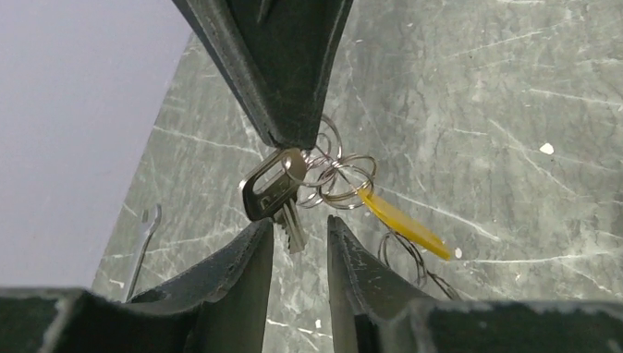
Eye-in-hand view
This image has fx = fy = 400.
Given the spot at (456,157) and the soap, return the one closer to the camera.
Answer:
The camera can't see the soap from here.
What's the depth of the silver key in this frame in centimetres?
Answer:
It's 12.7 cm away.
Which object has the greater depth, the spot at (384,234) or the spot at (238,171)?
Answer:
It would be the spot at (238,171).
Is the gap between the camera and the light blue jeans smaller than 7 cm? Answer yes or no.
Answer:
I'd need a view that shows the light blue jeans, and this one doesn't.
